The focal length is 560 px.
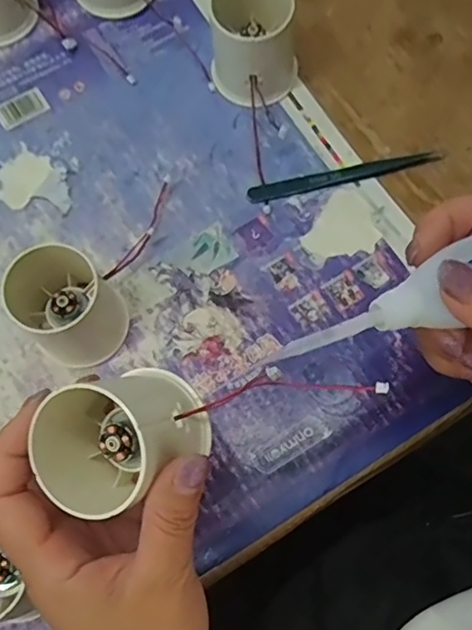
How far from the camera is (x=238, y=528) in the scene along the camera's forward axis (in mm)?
300

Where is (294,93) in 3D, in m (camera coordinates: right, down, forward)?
(0.041, -0.142, 0.411)

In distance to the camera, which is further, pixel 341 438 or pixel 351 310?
pixel 351 310

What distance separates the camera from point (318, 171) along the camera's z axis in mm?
387

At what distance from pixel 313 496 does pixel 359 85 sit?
27.9 centimetres

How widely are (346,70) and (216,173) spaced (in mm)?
117

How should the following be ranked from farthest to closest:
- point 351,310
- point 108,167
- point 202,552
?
1. point 108,167
2. point 351,310
3. point 202,552

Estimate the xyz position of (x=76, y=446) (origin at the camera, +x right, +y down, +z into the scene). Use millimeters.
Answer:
(-66, 56, 234)

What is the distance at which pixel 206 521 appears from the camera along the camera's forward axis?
30.2 cm

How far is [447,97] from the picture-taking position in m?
0.408

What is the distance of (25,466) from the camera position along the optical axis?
215mm

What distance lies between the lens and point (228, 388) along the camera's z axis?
33.2 cm

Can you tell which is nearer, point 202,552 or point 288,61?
point 202,552

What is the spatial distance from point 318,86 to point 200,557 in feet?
1.043

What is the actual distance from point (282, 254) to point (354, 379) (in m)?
0.092

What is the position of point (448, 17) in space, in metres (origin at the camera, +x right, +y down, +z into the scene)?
(0.149, -0.200, 0.427)

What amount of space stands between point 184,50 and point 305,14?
0.287 ft

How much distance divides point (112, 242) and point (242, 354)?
4.35 inches

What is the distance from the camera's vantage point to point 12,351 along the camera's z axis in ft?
1.153

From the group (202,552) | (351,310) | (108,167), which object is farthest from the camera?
(108,167)

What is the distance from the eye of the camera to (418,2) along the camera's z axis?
43.4 cm

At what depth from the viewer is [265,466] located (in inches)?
12.28
